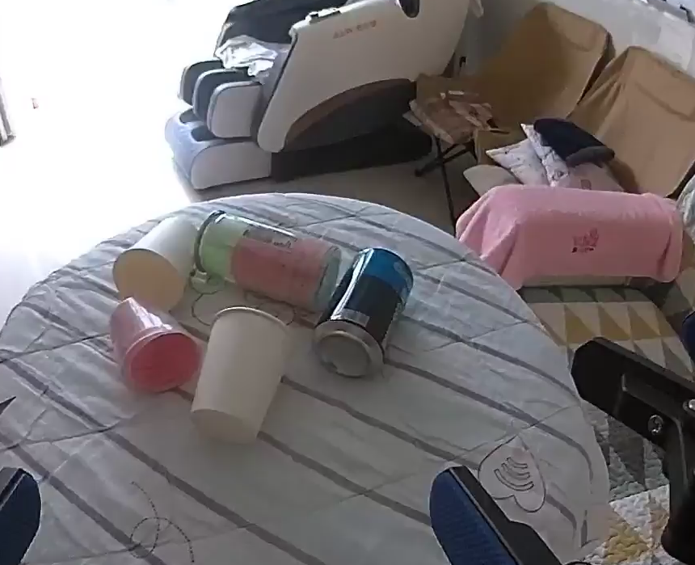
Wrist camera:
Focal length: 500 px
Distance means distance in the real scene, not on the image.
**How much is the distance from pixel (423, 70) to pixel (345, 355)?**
Somewhere around 188.0cm.

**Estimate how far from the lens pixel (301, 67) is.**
About 164.6cm.

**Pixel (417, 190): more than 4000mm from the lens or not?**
no

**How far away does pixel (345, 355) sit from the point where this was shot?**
40.8cm or so.

